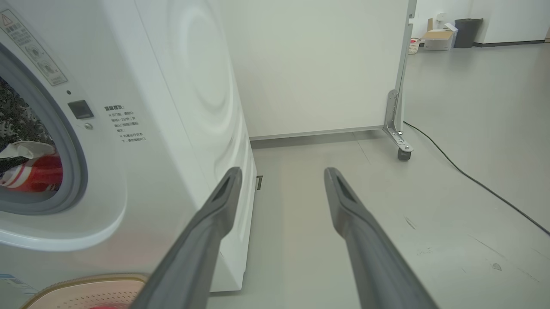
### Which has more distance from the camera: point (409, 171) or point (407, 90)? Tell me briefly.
Point (407, 90) is the more distant one.

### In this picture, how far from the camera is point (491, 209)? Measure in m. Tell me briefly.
It's about 0.524 m away.

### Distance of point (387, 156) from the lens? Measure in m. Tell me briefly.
Point (387, 156) sits about 0.764 m away.

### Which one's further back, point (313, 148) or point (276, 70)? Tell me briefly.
It's point (313, 148).

